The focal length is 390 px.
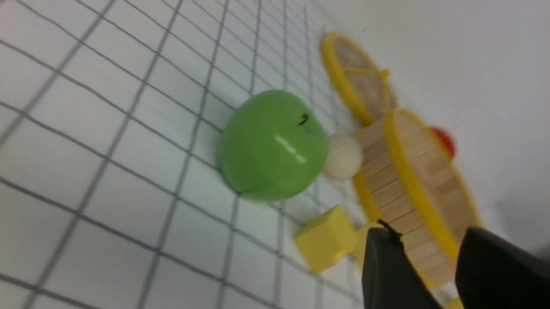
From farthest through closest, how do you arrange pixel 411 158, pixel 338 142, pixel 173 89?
pixel 411 158, pixel 338 142, pixel 173 89

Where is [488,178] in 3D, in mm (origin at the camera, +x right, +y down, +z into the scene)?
(529, 48, 978)

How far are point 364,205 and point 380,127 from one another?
0.10 m

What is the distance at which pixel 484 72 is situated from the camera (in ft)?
2.59

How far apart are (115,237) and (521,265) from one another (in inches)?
6.92

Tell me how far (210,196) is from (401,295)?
0.19 meters

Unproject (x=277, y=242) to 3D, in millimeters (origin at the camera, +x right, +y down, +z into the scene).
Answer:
(0, 63, 291)

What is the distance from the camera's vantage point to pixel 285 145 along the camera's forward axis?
0.25 metres

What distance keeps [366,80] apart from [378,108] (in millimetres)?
49

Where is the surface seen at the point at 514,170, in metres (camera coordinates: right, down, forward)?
(0.583, 0.028, 0.956)

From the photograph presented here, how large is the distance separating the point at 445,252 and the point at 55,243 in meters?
0.36

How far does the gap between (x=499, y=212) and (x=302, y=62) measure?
0.80 metres

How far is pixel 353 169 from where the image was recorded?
1.303 ft

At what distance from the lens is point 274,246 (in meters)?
0.29

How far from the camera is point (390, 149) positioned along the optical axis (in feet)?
1.39

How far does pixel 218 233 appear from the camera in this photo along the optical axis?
251 mm

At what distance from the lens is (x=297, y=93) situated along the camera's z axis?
0.45m

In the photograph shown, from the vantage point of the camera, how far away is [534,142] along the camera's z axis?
2.940ft

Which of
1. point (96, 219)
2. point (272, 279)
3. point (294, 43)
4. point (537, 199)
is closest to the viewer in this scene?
point (96, 219)

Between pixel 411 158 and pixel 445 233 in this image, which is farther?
pixel 411 158

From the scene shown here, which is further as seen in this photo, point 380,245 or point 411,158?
point 411,158

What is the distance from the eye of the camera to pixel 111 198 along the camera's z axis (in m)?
0.21
